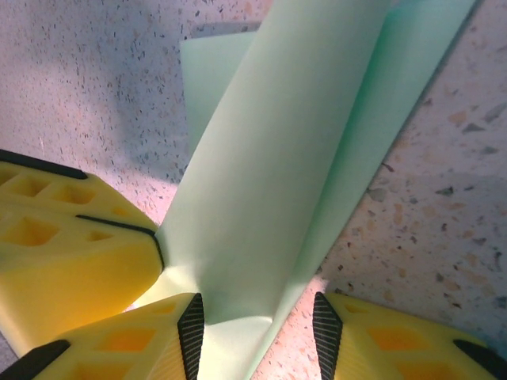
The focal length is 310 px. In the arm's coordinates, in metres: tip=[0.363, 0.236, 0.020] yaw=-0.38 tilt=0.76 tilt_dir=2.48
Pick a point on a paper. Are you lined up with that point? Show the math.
Paper: at (234, 226)
Going straight down, the gripper lands at: (273, 298)
Offset right in the picture ≈ -0.007 m
Offset up in the picture ≈ 0.025 m
Picture right, in the arm's axes = (cos(yaw), sin(yaw)) = (cos(-0.38), sin(-0.38)) = (0.929, -0.371)
Picture up, in the arm's axes = (-sin(yaw), cos(yaw)) = (0.371, 0.929)
Move = offset right * picture right + offset up * picture up = -0.007 * (0.929, -0.371) + 0.025 * (0.371, 0.929) = (0.003, 0.026) m
Target = tip + move = (0.363, 0.236) + (0.003, 0.026) = (0.366, 0.262) m
Distance to move = sqrt(0.003^2 + 0.026^2) = 0.026 m
Lined up (within 0.02 m)? 0.026 >= 0.02, so no
